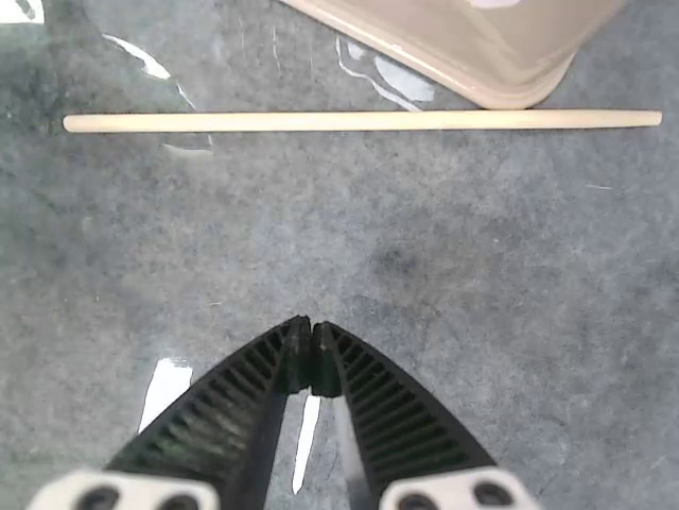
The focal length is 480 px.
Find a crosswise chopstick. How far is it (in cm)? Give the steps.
Position in the image: (361, 122)
Edges: (63, 124), (661, 118)
Span in the image = √((661 - 63)² + (124 - 118)²) = 598 px
Physical span ≈ 19.9 cm
Distance = focal length × physical span / span in the image = 480 × 19.9 / 598 = 16.0 cm
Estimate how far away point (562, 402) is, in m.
0.156
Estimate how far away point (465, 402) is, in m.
0.159
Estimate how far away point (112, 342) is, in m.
0.170
